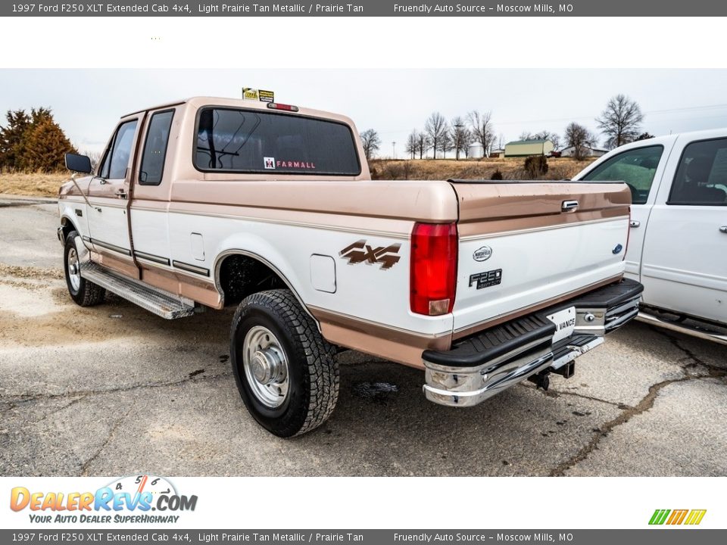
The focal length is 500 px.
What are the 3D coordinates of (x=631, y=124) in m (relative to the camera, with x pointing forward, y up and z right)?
(36.38, 10.71, 19.36)

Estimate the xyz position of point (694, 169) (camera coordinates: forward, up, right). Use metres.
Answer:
(4.34, 0.88, 2.85)

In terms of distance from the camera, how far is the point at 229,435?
3090mm

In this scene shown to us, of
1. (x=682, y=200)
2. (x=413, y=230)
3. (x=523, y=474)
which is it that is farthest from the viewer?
(x=682, y=200)

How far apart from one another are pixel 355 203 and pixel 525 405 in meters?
2.05

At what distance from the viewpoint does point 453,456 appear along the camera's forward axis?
289 centimetres

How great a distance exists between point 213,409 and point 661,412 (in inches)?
120

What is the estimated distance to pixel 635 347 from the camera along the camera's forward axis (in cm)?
464

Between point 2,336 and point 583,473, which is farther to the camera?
point 2,336

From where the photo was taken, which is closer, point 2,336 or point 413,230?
point 413,230

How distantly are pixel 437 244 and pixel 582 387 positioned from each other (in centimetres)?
238

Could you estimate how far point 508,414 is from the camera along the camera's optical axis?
3.39 metres

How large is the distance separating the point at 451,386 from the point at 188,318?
408 cm

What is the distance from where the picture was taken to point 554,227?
2.78 m

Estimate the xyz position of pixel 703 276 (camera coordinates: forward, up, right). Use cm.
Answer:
(414, -3, 280)

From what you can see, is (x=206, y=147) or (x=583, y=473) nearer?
(x=583, y=473)

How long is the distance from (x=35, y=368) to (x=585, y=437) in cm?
413

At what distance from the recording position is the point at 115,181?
181 inches

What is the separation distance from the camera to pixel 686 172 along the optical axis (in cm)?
438

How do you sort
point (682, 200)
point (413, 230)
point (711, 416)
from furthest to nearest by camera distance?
point (682, 200)
point (711, 416)
point (413, 230)

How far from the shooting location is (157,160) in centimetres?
399

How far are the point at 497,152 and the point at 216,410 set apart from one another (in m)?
59.1

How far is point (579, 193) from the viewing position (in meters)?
2.95
